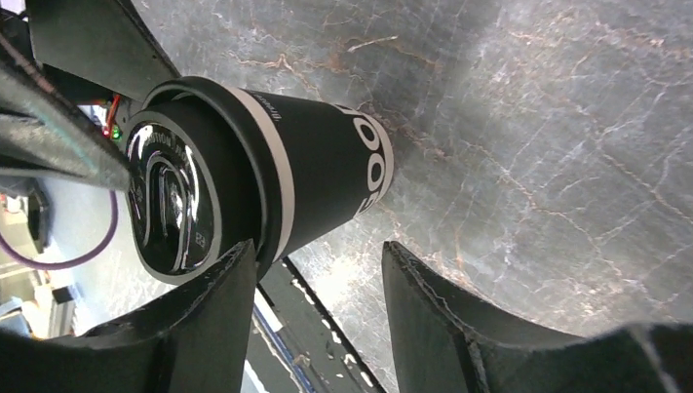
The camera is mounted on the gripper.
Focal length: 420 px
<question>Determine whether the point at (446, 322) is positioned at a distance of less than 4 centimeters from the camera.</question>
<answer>no</answer>
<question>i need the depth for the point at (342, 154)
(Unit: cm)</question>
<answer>18.6 centimeters</answer>
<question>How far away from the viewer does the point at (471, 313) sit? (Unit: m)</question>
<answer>0.084 meters</answer>
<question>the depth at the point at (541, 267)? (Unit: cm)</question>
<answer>20.0 centimeters</answer>
